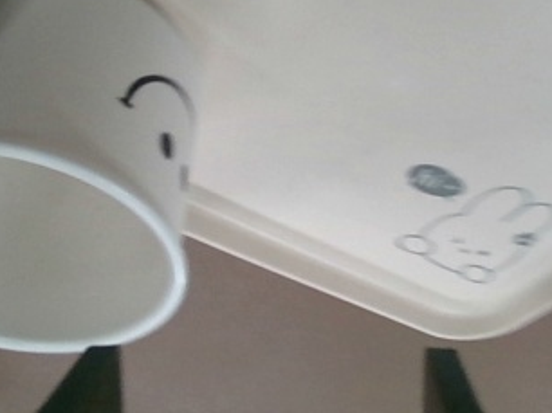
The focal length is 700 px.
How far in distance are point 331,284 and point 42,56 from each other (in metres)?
0.184

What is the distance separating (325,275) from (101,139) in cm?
17.3

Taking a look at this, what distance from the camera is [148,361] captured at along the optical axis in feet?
1.341

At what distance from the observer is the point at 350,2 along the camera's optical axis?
22.2 cm

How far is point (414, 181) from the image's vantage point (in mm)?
286

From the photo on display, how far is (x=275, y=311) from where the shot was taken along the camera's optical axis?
0.360 metres

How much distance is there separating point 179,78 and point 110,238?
0.190 feet

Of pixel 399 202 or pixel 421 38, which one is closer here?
pixel 421 38

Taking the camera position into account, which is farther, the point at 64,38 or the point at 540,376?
the point at 540,376

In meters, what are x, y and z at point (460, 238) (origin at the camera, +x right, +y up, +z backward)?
(0.083, -0.014, -0.314)

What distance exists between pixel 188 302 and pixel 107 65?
180 millimetres

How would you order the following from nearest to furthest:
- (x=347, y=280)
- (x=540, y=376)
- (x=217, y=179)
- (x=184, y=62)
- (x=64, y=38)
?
(x=64, y=38) < (x=184, y=62) < (x=217, y=179) < (x=347, y=280) < (x=540, y=376)

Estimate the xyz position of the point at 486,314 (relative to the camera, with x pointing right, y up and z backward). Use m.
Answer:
(0.107, -0.055, -0.358)

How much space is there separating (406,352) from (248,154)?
17.1 centimetres

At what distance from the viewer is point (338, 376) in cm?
40.9

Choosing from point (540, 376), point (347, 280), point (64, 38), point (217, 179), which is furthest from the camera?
point (540, 376)

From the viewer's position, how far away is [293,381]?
416 mm

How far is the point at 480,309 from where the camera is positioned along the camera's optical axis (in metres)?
0.356

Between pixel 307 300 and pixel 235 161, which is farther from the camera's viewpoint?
pixel 307 300

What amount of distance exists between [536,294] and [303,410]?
172 mm

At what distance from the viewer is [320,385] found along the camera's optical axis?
41.9 cm

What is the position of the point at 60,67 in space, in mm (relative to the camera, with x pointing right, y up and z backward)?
(-59, 38, -192)

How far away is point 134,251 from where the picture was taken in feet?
0.724
